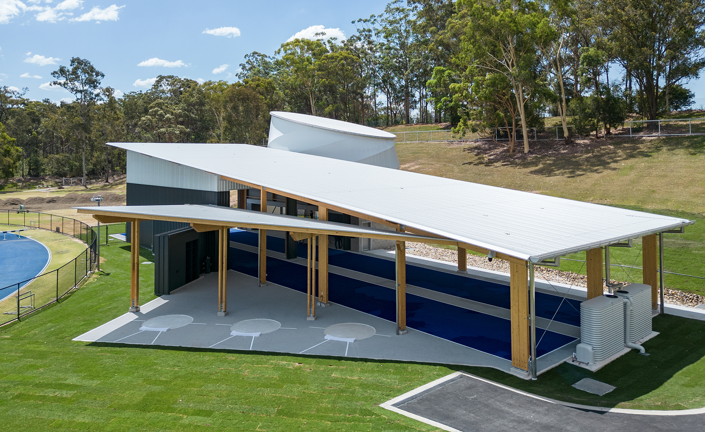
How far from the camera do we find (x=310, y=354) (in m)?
12.2

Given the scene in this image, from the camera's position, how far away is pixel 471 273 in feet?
68.6

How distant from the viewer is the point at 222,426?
8266 mm

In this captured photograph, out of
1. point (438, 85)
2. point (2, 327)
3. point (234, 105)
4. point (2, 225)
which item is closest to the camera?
point (2, 327)

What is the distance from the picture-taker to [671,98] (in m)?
46.4

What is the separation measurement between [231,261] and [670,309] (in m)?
18.9

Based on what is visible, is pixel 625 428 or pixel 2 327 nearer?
pixel 625 428

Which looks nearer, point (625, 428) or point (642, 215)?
point (625, 428)

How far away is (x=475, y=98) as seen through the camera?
45.1 metres

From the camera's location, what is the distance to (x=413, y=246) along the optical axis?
26484 mm

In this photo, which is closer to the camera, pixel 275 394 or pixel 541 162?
pixel 275 394

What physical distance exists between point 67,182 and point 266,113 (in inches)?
1239

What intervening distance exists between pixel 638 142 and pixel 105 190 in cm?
6159

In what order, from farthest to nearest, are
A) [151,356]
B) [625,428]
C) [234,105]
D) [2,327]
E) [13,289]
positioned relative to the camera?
[234,105] > [13,289] > [2,327] > [151,356] > [625,428]

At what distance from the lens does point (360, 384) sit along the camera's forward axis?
33.6 ft

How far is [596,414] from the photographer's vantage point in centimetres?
888

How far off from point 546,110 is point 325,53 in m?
34.5

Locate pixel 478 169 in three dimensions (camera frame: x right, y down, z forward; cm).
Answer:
(1120, -412, 4194)

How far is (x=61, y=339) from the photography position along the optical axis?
13.6 meters

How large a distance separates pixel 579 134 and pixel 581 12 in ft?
40.6

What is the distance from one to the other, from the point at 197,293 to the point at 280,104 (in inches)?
2572

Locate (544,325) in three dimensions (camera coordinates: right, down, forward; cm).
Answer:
(582, 333, 1428)

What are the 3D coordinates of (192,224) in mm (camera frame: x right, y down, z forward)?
(-5298, 297, 15633)
